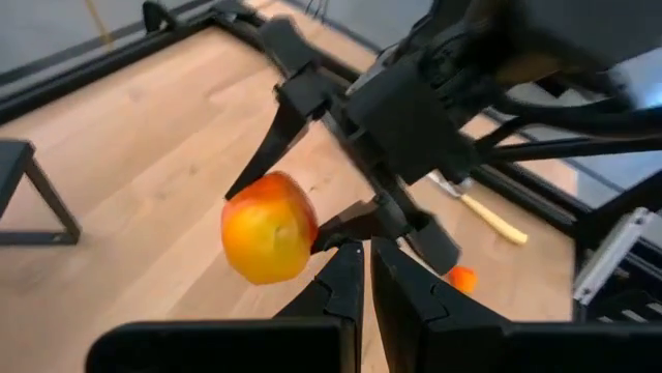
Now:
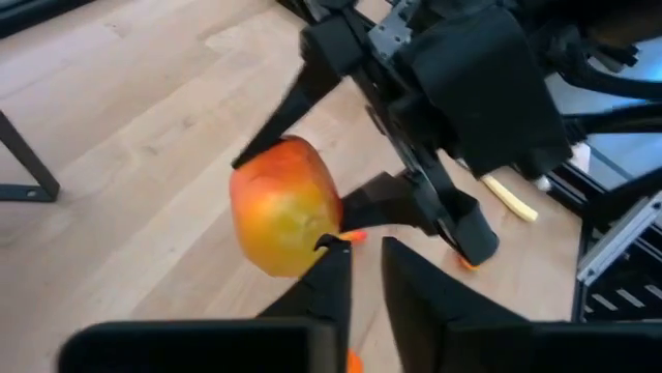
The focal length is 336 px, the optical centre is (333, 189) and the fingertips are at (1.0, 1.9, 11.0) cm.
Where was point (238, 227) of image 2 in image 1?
[222, 241]
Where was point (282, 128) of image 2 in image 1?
[267, 165]
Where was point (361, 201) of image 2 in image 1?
[332, 222]
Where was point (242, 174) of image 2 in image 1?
[231, 202]
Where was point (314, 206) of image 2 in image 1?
[284, 222]
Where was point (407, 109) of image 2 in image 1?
[356, 138]
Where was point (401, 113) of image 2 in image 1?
[353, 142]
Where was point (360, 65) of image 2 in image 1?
[326, 110]
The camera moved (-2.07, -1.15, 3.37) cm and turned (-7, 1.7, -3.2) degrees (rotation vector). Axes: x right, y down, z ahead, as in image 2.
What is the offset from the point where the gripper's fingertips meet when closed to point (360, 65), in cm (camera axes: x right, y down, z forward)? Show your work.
In image 1: (326, 110)
Lens distortion: small
Without the rotation = (326, 110) rotated by (7, -1.7, 3.2) degrees = (321, 65)
Disparity in x = 321 - 360 = -39 px
Pixels from centre = 321 - 333 = -12 px
Depth = (focal length × move right - pixels from centre × move ahead) / disparity = (336 × (-2.07) - (-12) × 3.37) / (-39) = (-695.52 - (-40.44)) / (-39) = -655.08 / (-39) = 16.8 cm
Right of the camera = (x - centre x) × depth / focal length = (360 - 333) × 16.8 / 336 = 1.4 cm
Down from the camera = (y - centre y) × depth / focal length = (65 - 189) × 16.8 / 336 = -6.2 cm
Offset = (right, down, depth) - fingertips = (1.4, -6.2, 16.8) - (1.0, 1.9, 11.0) = (0.4, -8.1, 5.8) cm
Between the fingers? no
